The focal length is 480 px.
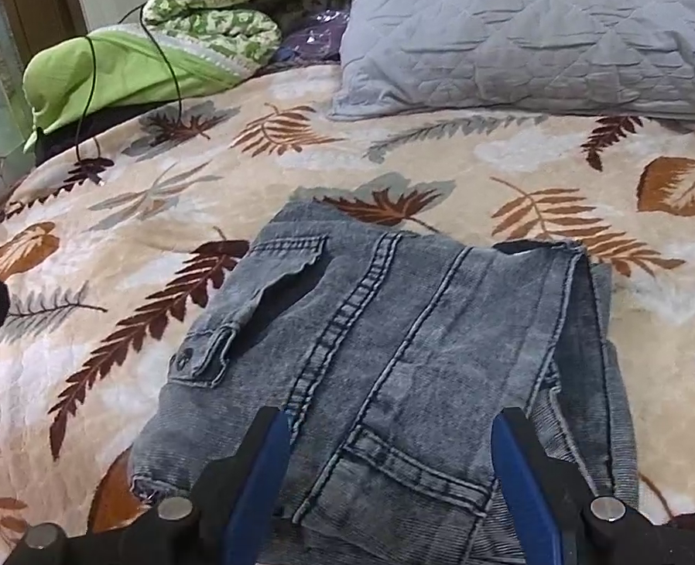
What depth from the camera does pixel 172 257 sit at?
406 mm

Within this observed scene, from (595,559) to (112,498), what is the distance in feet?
0.917

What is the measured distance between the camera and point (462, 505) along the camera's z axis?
0.180m

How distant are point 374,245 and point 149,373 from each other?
177 mm

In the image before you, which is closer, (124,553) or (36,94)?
(124,553)

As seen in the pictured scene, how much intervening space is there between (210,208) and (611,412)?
15.67 inches

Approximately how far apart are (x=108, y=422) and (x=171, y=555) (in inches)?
10.11

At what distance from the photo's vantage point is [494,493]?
18.6 centimetres

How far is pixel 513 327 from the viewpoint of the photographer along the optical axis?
0.237 metres

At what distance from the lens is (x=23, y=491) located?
259mm

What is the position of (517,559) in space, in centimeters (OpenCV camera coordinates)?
(7.2, 12.2, 17.3)

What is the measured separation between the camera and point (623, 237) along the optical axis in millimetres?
339

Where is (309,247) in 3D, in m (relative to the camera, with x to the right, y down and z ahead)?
(-0.024, -0.022, 0.302)

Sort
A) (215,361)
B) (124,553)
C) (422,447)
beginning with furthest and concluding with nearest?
1. (215,361)
2. (422,447)
3. (124,553)

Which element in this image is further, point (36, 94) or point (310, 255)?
point (36, 94)

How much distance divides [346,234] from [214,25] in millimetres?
578

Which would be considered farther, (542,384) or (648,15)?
(648,15)

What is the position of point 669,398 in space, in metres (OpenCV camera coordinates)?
(0.185, 0.067, 0.224)

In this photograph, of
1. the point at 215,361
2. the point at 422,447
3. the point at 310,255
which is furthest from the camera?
the point at 310,255

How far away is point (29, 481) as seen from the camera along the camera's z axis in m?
0.262

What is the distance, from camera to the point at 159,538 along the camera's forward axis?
6.8cm

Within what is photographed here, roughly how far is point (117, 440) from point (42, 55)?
2.225 ft

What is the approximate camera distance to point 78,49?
0.599 metres
